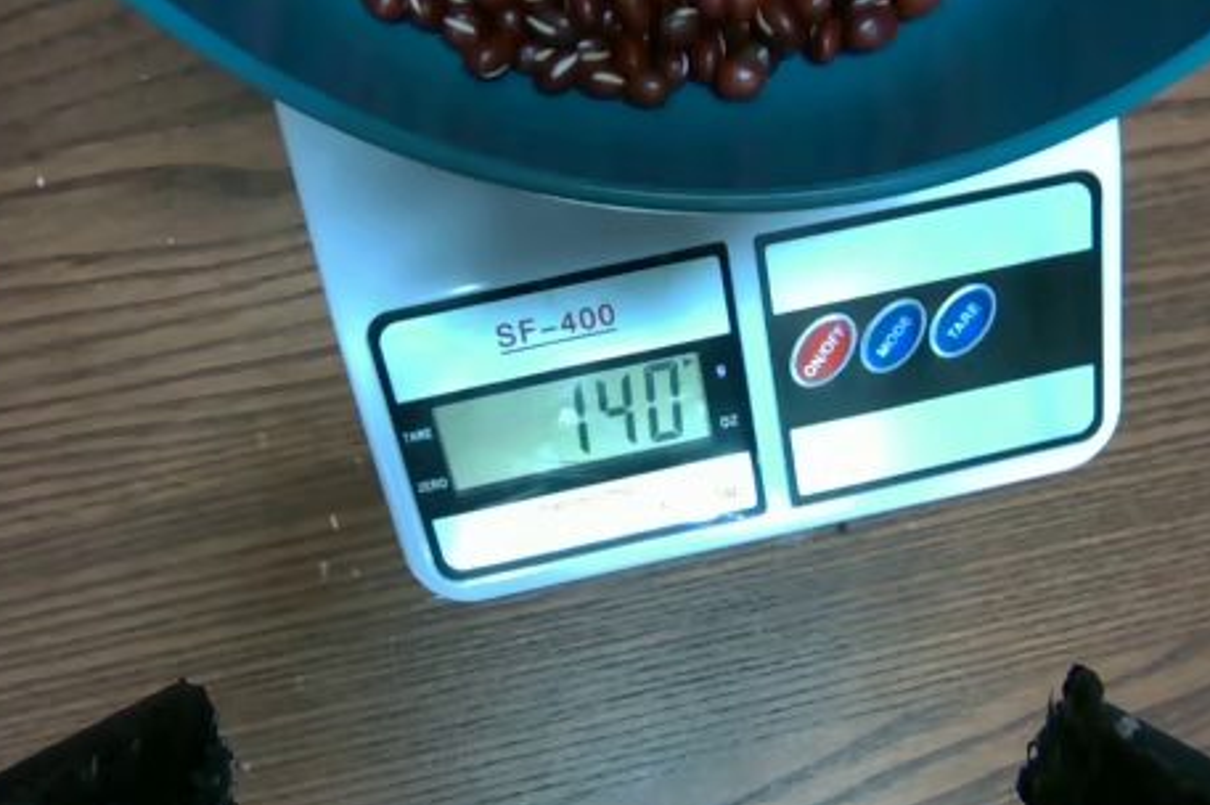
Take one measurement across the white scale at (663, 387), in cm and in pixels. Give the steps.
Physical size ≈ 15.7 cm
Edge pixels: (343, 352), (1119, 367)
Size in pixels = √((1119 − 343)² + (367 − 352)²) = 776 px
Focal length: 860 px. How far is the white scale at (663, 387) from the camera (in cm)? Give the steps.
Distance from the camera = focal length × physical size / size in pixels = 860 × 15.7 / 776 = 17.4 cm
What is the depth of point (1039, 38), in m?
0.107
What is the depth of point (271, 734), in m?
0.197
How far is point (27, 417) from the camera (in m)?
0.178
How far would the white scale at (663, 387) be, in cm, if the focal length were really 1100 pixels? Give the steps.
Distance from the camera = focal length × physical size / size in pixels = 1100 × 15.7 / 776 = 22.3 cm
